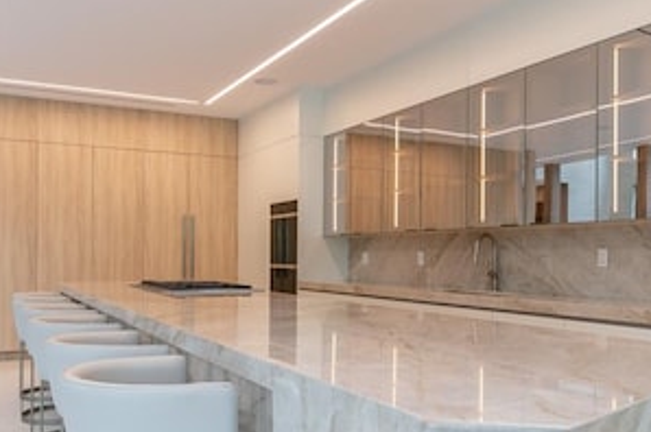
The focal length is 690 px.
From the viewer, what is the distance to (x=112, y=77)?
6.31 meters

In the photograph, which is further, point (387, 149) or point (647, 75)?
point (387, 149)

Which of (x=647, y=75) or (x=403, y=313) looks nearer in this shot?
(x=403, y=313)

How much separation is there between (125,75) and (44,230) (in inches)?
77.7

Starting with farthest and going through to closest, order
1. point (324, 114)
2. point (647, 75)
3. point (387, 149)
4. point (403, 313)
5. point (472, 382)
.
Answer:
point (324, 114) → point (387, 149) → point (647, 75) → point (403, 313) → point (472, 382)

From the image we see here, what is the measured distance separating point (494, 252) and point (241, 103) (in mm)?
3534

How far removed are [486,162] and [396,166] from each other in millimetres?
1091

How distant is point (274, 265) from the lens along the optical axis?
7042 mm

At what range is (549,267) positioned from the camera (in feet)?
14.3

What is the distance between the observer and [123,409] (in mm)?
1525

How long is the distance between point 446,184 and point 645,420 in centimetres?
384

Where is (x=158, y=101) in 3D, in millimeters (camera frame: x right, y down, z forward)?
(-1712, -1169, 7223)

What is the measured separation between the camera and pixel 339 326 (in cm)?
217

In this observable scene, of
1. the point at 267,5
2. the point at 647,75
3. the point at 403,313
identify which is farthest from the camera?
the point at 267,5

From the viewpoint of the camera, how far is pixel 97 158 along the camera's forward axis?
7.41m

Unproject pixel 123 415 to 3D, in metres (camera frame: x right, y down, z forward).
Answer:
(-0.45, 0.45, 1.53)

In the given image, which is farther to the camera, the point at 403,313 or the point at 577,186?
the point at 577,186

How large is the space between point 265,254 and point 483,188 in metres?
3.26

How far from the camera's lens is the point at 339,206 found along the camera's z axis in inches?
248

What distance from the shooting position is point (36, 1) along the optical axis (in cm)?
448

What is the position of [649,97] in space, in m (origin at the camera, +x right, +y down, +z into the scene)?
(1.59, -0.58, 3.37)

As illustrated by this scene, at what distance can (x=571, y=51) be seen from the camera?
388 cm

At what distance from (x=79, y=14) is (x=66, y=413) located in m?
3.67
